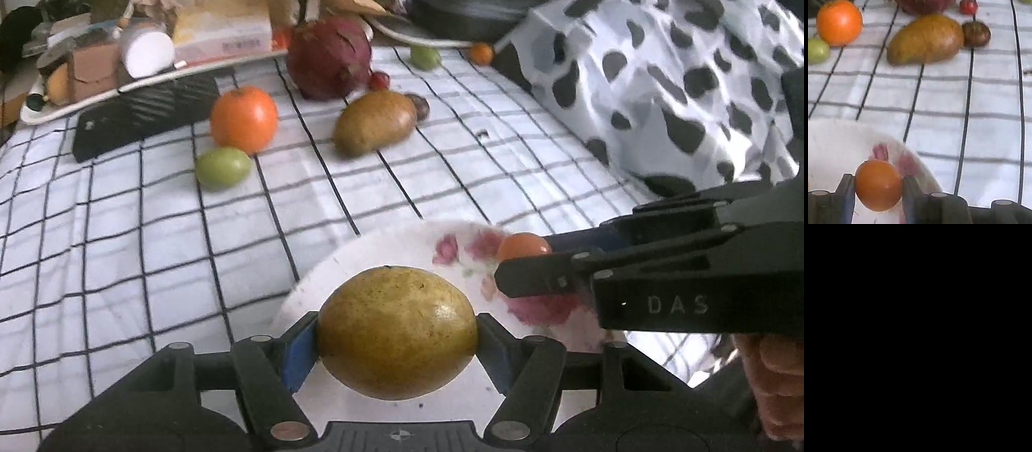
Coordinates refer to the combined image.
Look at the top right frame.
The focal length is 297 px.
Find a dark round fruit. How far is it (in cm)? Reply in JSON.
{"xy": [976, 32], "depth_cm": 26.8}
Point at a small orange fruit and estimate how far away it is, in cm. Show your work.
Position in the image: (878, 184)
Opposite edges: (878, 159), (878, 212)
Size in pixels = 212 - 159 = 53 px
True size: about 2.5 cm
Distance = focal length * true size / size in pixels = 297 * 2.5 / 53 = 14.0 cm
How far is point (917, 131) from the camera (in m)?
0.24
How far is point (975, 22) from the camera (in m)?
0.27
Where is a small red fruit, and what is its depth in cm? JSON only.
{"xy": [969, 5], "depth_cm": 30.1}
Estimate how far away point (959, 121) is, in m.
0.23
